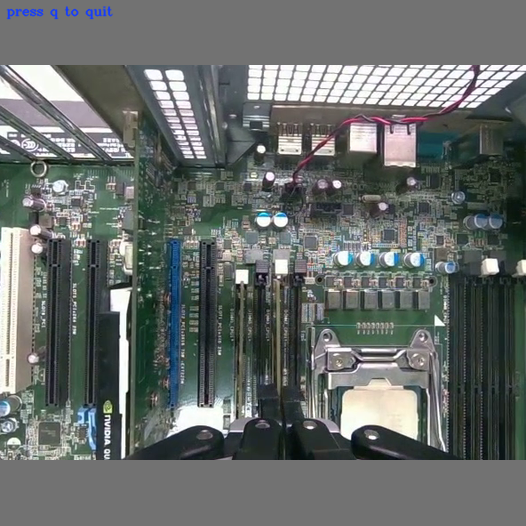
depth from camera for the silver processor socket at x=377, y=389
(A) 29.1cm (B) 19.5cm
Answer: B
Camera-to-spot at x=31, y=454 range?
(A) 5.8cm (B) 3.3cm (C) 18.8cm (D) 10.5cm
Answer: C
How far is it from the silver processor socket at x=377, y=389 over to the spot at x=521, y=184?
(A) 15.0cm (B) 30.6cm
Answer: A
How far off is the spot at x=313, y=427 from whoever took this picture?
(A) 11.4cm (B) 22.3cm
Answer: A
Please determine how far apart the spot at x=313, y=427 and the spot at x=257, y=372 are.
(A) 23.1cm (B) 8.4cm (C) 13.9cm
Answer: B
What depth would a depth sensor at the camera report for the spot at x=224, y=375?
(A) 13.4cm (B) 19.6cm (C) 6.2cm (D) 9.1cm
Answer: B
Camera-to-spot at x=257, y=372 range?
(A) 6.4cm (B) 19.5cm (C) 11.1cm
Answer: B
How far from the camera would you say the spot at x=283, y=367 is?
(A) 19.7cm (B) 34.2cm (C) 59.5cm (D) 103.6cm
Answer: A
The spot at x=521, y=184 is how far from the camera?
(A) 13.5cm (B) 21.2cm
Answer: B
